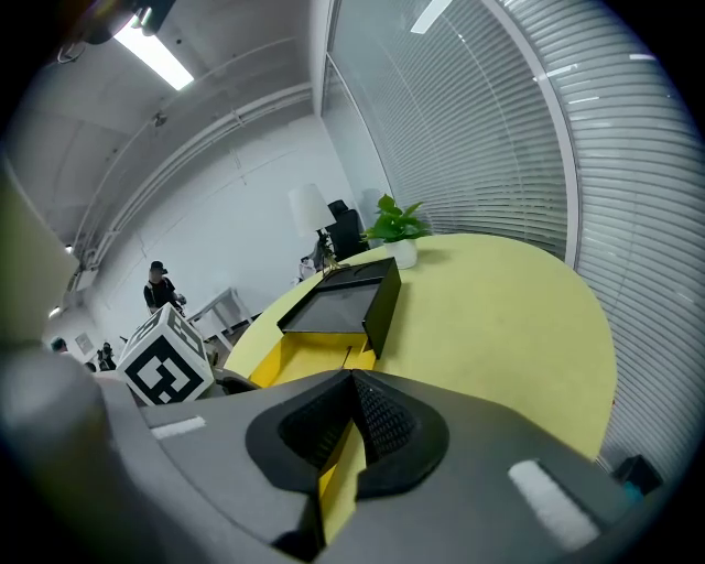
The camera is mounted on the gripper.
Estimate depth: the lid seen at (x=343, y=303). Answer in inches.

13.3 inches or so.

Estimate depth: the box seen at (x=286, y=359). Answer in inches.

12.3 inches or so.

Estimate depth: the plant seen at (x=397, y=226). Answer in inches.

18.1 inches or so.

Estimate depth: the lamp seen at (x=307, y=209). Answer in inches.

21.9 inches or so.

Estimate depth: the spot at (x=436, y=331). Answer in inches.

10.2 inches or so.

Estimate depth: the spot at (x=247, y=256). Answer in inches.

90.8 inches or so.

